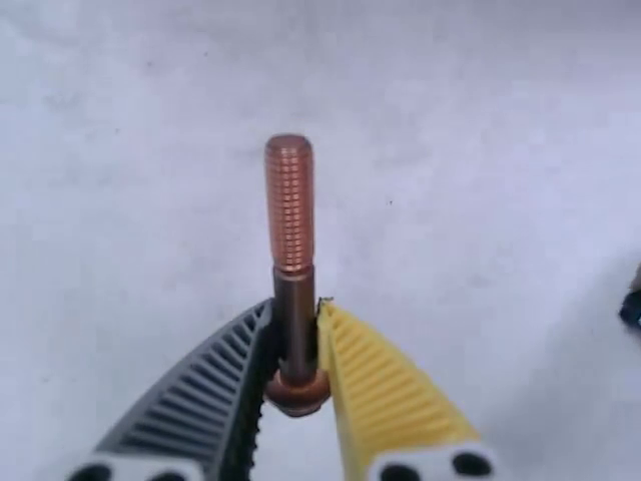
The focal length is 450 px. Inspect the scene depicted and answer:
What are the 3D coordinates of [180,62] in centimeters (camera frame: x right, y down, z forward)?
(-4.4, -5.5, 14.0)

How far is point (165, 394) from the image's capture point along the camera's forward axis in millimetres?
92

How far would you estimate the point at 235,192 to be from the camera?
0.162 meters

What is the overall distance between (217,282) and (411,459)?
11.6 cm

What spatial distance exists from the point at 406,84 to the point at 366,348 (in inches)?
3.79

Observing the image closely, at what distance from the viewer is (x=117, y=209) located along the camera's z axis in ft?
0.512

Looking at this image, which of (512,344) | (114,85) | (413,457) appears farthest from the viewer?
(512,344)

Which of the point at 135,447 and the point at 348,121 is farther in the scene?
the point at 348,121

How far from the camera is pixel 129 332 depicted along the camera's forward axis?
0.178 metres

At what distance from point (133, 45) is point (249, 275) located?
0.088 metres

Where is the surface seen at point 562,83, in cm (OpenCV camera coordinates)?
(9.0, -5.9, 16.9)

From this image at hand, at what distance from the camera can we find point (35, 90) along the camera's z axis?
13.6 cm

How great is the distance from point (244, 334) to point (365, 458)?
0.144ft

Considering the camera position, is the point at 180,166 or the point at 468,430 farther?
the point at 180,166

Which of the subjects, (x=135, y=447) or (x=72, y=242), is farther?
(x=72, y=242)

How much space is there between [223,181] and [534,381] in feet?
0.622

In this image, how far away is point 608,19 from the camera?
16.2 cm

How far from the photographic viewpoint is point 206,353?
4.06 inches

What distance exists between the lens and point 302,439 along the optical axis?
0.728 feet

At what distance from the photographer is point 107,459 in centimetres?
7.5

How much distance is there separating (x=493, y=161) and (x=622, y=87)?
0.057 metres

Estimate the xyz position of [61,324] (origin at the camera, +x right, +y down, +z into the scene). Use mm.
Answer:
(-98, 31, 170)

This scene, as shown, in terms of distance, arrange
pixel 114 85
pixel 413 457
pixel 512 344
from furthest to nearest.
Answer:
pixel 512 344 → pixel 114 85 → pixel 413 457
